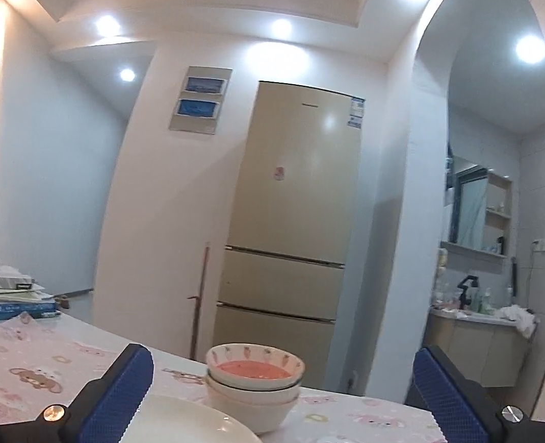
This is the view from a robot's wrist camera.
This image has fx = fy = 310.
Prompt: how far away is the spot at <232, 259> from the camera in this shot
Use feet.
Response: It's 4.3 feet away.

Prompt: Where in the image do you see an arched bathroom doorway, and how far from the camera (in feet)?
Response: <489, 238>, 6.0 feet

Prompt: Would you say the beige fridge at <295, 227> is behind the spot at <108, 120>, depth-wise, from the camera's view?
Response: No

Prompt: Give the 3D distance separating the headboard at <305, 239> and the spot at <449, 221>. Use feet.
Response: The camera can't see the headboard from here.

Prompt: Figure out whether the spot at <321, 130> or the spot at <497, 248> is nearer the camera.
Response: Going with the spot at <321, 130>.

